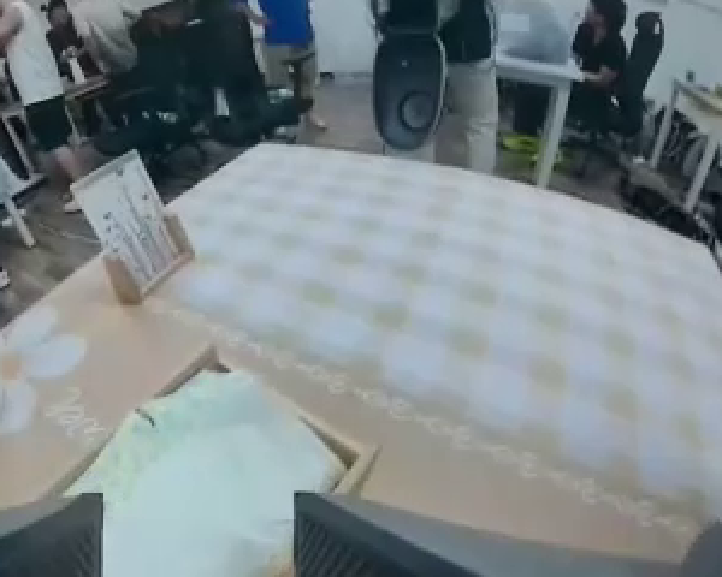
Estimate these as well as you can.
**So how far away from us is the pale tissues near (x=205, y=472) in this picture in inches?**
5.3 inches

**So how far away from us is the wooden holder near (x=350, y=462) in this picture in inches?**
6.6 inches

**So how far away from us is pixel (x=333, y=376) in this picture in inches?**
11.6 inches

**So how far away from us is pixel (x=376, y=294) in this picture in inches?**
14.7 inches

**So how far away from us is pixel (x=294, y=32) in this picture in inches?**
105.0 inches

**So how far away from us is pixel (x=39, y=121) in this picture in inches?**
67.0 inches

